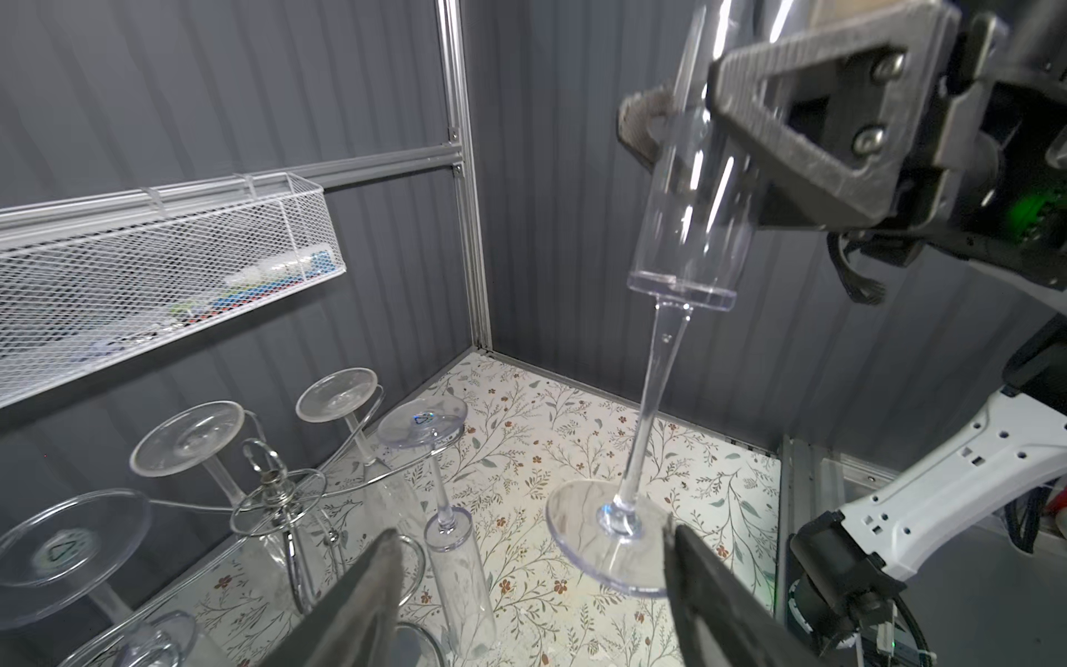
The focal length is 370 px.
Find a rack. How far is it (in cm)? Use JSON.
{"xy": [128, 269], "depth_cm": 36.4}
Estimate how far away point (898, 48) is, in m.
0.123
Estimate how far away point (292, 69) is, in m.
0.522
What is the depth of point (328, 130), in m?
0.584
